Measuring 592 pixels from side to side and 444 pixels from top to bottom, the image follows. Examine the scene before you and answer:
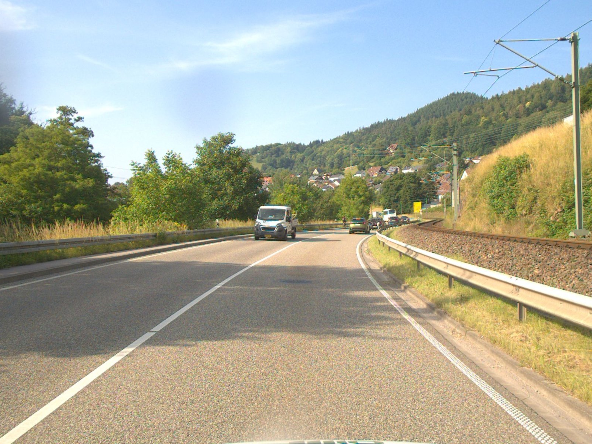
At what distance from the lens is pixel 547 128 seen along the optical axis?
3970cm

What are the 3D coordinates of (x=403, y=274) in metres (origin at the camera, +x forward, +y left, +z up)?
(15.76, -2.83, -1.32)

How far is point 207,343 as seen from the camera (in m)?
7.32

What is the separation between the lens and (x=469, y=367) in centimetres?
633

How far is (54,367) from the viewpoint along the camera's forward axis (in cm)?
601

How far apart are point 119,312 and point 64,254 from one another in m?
10.8

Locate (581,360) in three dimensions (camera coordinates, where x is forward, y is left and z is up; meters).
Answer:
(5.98, -2.87, -1.33)

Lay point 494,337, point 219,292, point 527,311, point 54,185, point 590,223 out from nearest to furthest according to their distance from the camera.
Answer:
point 494,337 < point 527,311 < point 219,292 < point 590,223 < point 54,185

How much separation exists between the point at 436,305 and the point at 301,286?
3.71m

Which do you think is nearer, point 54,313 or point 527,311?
point 527,311

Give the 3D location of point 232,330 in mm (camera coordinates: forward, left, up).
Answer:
(8225, 864, -1422)

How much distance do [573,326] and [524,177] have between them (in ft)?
92.8

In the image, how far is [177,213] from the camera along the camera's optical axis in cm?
3583

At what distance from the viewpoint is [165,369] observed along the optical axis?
604 cm

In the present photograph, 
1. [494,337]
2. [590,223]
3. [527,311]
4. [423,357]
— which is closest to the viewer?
[423,357]

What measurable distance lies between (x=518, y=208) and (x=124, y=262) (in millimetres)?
23337

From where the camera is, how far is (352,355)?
22.3 feet

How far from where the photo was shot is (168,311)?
9.68 m

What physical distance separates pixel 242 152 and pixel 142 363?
5091cm

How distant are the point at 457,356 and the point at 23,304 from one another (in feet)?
23.0

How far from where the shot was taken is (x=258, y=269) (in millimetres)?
17718

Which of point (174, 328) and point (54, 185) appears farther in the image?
point (54, 185)

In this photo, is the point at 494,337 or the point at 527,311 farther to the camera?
the point at 527,311
